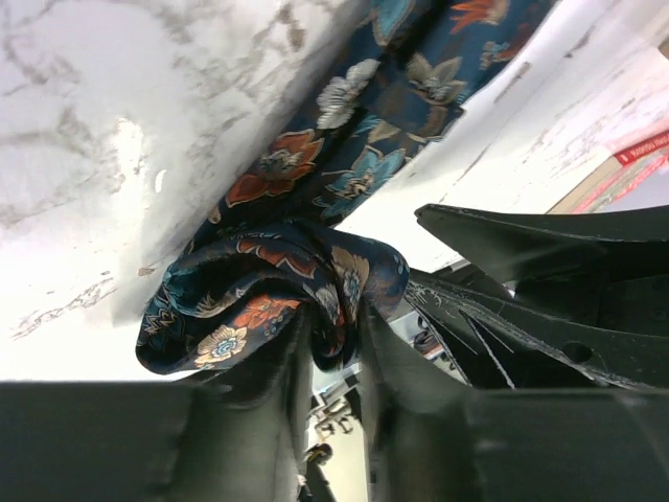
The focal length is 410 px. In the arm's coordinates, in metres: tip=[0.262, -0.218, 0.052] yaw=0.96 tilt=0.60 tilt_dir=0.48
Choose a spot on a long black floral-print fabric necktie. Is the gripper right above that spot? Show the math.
Long black floral-print fabric necktie: at (268, 253)
Going straight down, the gripper lands at: (278, 213)
Error right in the image: about -0.014 m
Error up in the image: about 0.029 m (as if seen from straight overhead; perspective puts the point's pixel below the landing spot)
Image right, in the arm's axes = (cos(yaw), sin(yaw)) = (cos(0.96), sin(0.96)) = (0.574, 0.819)
Image up, in the arm's axes = (-sin(yaw), cos(yaw)) = (-0.819, 0.574)
Move = error right * image right + error up * image up = -0.014 * (0.574, 0.819) + 0.029 * (-0.819, 0.574) = (-0.032, 0.005) m
New position = tip + move = (0.262, -0.218) + (-0.032, 0.005) = (0.230, -0.213) m
Length of the move = sqrt((-0.032)^2 + 0.005^2) = 0.032 m
Lined up (within 0.02 m)? 0.032 >= 0.02, so no
